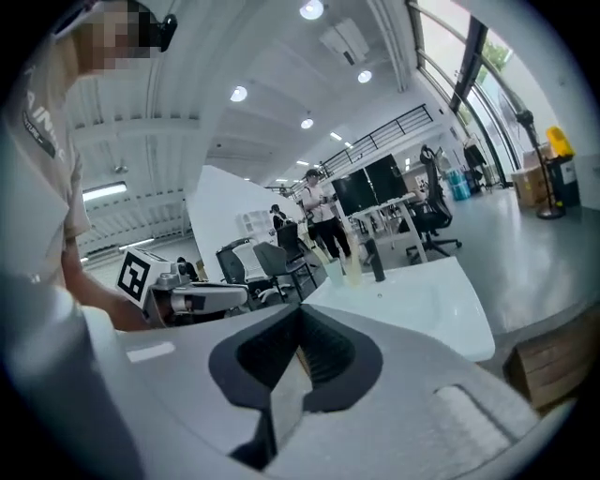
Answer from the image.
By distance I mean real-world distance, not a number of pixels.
From the spot at pixel (188,121) to the spot at pixel (404,244) it is 3.38 meters.
The distance from the spot at pixel (256,215) to the spot at pixel (413,132) is 6.35 meters.
The front-to-back separation from the spot at pixel (402,251) back to the spot at pixel (251,287) is 0.55 meters.
Checking the spot at pixel (404,244) against the spot at pixel (188,121), the one with less depth is the spot at pixel (188,121).
Of the spot at pixel (199,306) and the spot at pixel (256,215), the more remote from the camera is the spot at pixel (256,215).
The distance from the camera to the spot at pixel (413,132) is 3.67 meters.
